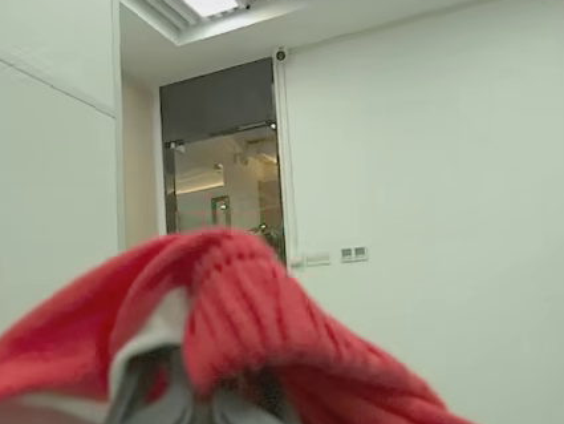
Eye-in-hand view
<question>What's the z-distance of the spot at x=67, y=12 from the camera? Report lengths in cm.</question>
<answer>116.7 cm</answer>
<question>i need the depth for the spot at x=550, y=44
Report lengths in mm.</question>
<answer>3453 mm</answer>
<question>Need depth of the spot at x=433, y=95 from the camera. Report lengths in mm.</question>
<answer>3618 mm</answer>
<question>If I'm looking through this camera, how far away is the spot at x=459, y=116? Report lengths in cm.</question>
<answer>354.9 cm</answer>
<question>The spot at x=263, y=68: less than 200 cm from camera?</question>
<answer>No</answer>
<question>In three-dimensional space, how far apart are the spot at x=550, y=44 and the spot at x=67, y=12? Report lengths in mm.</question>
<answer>2859 mm</answer>
